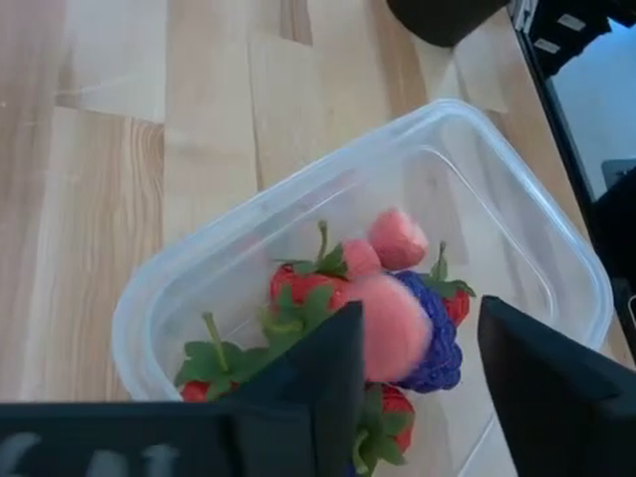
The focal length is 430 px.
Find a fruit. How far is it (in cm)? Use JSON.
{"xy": [398, 329], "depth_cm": 16.3}
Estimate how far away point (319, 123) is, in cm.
25.9
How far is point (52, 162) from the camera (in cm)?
17.9
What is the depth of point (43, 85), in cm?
18.9
